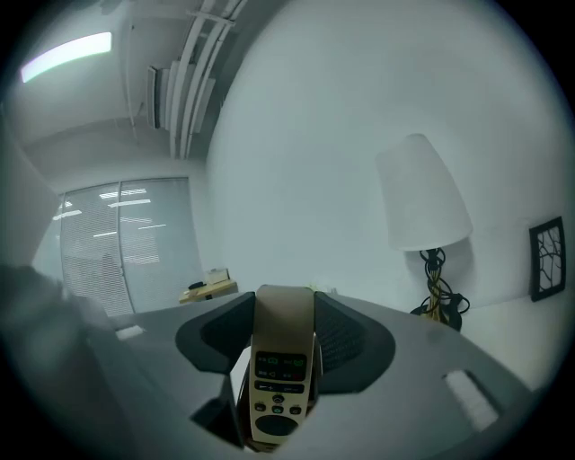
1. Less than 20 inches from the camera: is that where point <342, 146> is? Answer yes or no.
yes
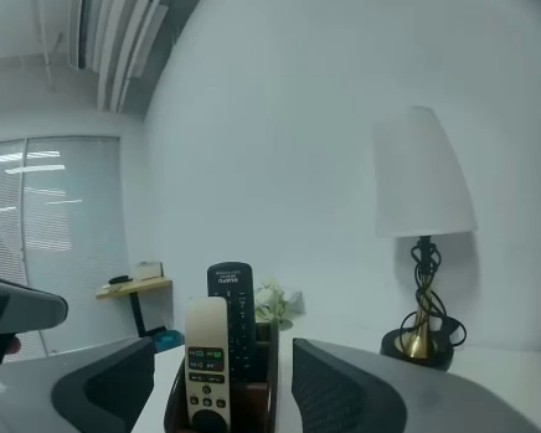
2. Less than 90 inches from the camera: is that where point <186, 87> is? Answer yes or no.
yes
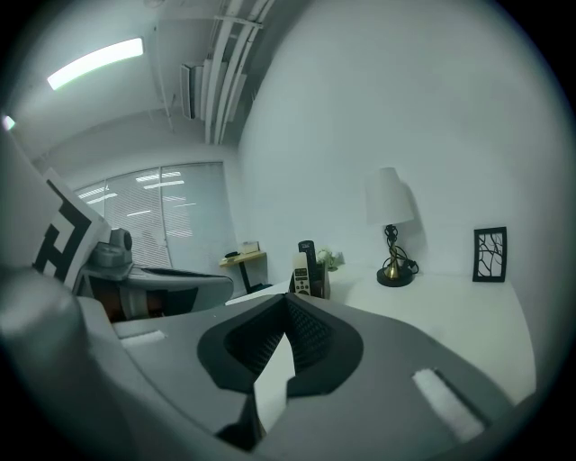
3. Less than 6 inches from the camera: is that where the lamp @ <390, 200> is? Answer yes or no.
no
